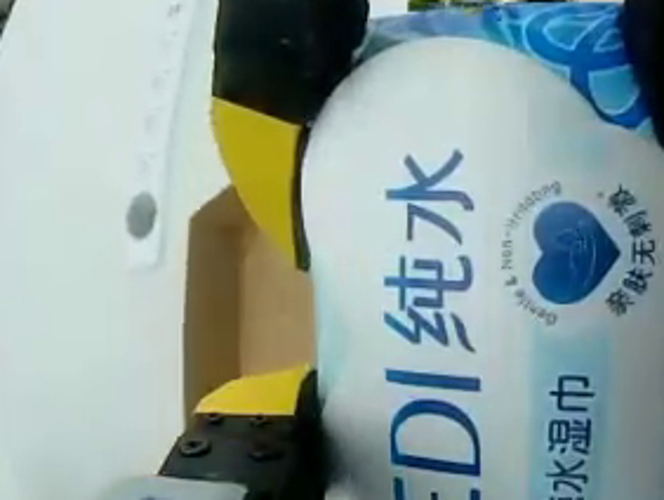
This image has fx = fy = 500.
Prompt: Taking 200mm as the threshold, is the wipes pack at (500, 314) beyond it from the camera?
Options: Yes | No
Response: No

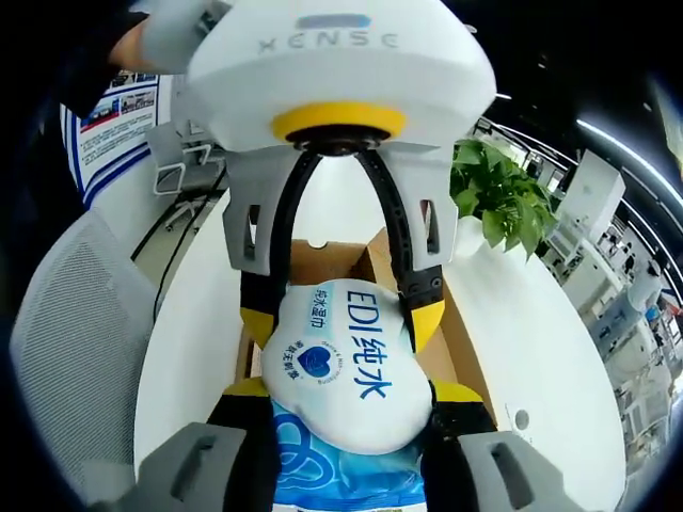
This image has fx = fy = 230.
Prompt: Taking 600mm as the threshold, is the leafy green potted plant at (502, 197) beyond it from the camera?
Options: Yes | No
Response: No

